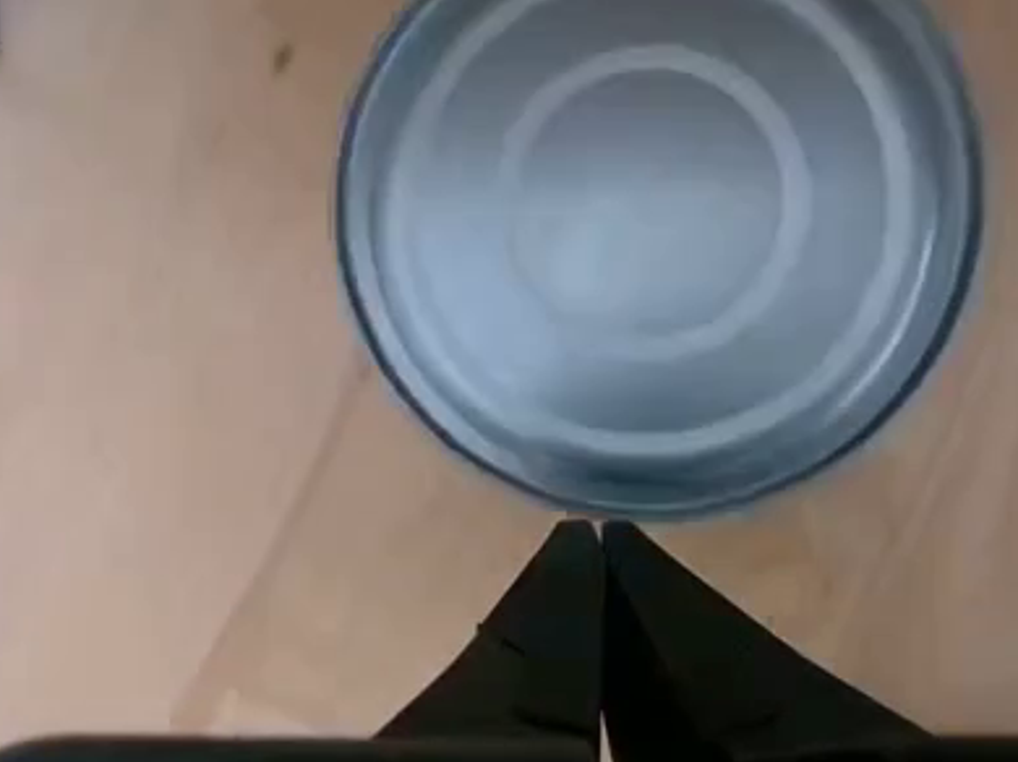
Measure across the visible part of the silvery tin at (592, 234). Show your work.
True span ≈ 10.1 cm
Edge pixels: (338, 234), (980, 234)
Span in the image = 980 - 338 = 642 px
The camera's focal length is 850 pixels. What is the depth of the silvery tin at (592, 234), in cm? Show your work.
Distance = focal length · true span / span in the image = 850 · 10.1 / 642 = 13.4 cm
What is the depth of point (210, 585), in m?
0.157
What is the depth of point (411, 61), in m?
0.133
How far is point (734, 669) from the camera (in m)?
0.067
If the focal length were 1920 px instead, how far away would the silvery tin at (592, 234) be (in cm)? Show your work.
Distance = focal length · true span / span in the image = 1920 · 10.1 / 642 = 30.2 cm
